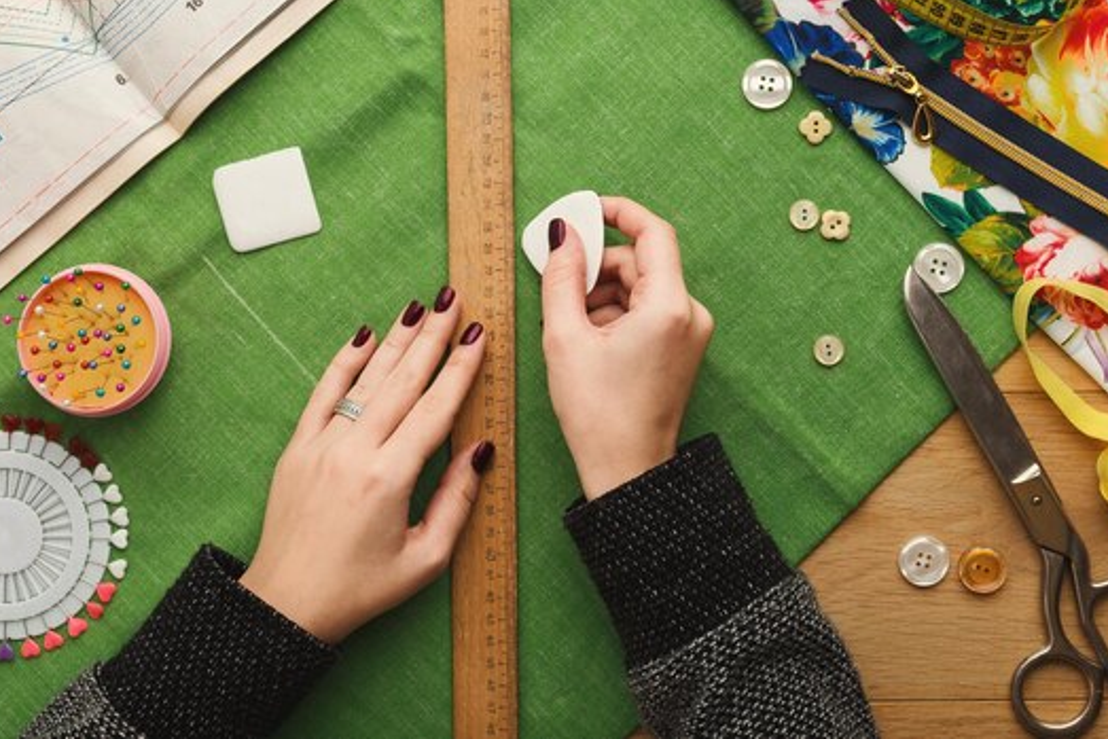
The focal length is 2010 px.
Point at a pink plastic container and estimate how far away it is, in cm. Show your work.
Location: (94, 339)
Edge pixels: (24, 373), (164, 305)
Apparent span = sqrt((164 - 24)^2 + (373 - 305)^2) = 156 px
Actual span: about 8.0 cm
Distance = focal length * actual span / apparent span = 2010 * 8.0 / 156 = 103.1 cm
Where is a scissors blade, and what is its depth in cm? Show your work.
Location: (988, 416)
Edge pixels: (907, 269), (1066, 551)
Apparent span = sqrt((1066 - 907)^2 + (551 - 269)^2) = 324 px
Actual span: about 16.6 cm
Distance = focal length * actual span / apparent span = 2010 * 16.6 / 324 = 103.0 cm
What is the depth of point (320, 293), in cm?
104.8
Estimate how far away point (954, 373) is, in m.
1.03
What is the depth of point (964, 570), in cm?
103.8
